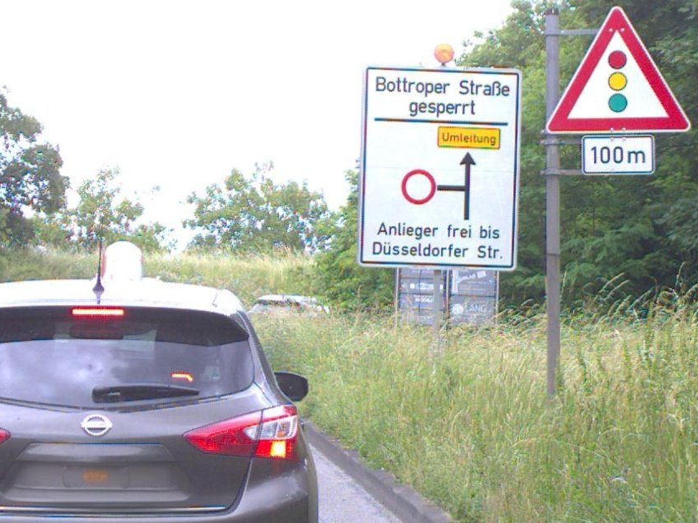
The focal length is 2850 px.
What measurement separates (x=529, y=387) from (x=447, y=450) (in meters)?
1.83

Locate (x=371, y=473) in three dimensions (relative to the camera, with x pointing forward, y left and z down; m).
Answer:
(23.15, -0.18, 1.71)

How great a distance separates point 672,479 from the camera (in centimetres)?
1150

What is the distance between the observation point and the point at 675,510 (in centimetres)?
1131

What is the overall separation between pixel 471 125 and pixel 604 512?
1568cm

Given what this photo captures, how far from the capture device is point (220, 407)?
1090cm

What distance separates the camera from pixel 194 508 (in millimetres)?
10696

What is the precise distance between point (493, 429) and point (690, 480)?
18.9 ft

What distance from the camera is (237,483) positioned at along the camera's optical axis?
10704 millimetres

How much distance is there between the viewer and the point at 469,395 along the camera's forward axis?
70.1ft

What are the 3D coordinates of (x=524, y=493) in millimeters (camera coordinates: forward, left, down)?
(15193, -935, 1231)

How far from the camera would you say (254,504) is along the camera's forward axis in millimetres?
10745

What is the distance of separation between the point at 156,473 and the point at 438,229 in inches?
706

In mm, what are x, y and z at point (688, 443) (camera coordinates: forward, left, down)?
(11899, -1417, 756)

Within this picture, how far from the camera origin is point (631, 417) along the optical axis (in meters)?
13.7

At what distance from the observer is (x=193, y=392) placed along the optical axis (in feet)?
35.4
